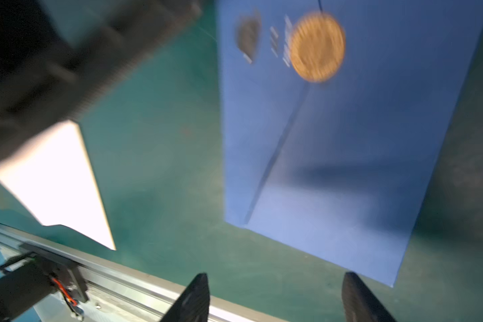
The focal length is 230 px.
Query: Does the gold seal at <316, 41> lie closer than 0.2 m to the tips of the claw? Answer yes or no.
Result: Yes
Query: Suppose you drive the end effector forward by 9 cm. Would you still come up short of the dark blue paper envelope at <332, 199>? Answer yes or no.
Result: No
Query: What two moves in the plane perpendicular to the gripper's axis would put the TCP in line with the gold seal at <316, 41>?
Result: 0.020 m to the right, 0.087 m up
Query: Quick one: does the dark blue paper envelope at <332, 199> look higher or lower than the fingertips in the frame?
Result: Higher
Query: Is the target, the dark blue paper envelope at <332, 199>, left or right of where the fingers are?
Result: Right
